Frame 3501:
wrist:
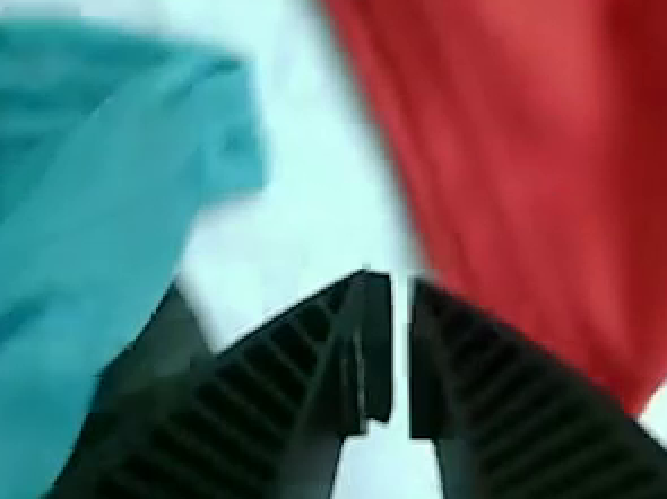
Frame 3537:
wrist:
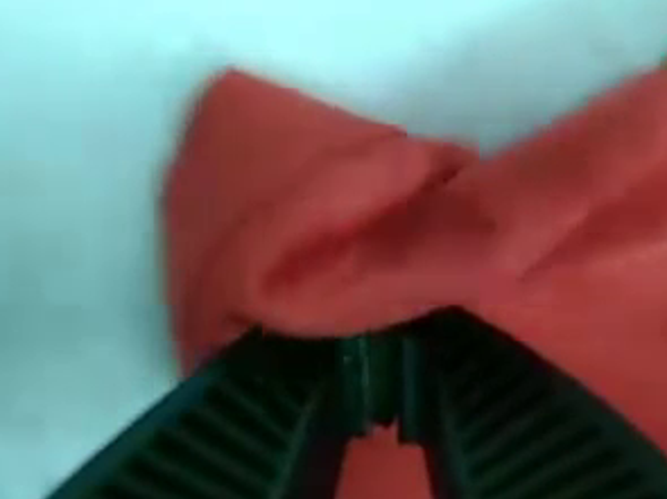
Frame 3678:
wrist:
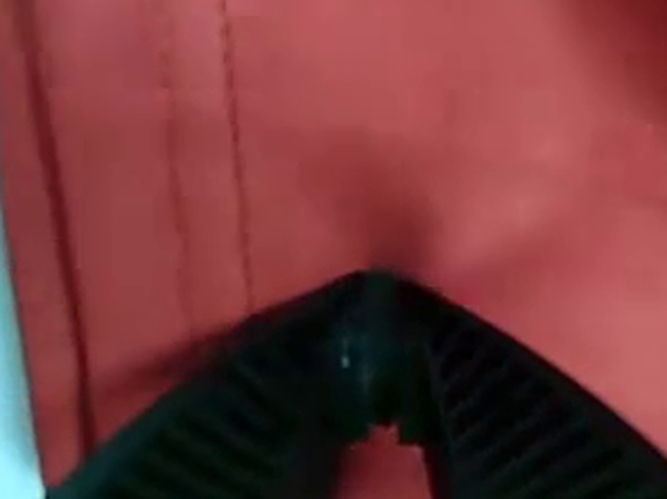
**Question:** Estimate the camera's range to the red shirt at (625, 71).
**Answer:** Approximately 11.6cm

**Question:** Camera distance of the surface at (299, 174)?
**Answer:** Approximately 11.6cm

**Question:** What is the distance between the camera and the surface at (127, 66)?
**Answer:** Approximately 10.8cm

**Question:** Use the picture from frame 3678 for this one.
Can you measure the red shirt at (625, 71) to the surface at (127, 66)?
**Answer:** Approximately 5.6cm

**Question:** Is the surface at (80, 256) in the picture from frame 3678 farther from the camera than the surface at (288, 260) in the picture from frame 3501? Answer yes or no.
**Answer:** No

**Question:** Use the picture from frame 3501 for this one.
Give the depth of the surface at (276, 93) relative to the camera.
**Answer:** Approximately 21.2cm

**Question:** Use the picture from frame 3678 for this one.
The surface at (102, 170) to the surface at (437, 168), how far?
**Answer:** Approximately 3.7cm

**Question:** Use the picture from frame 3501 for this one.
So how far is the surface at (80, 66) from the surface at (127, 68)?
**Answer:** Approximately 0.9cm

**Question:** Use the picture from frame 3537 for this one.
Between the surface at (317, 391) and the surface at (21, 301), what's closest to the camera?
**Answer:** The surface at (317, 391)

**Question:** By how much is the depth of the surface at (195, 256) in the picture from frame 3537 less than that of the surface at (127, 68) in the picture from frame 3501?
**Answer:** 8.1cm

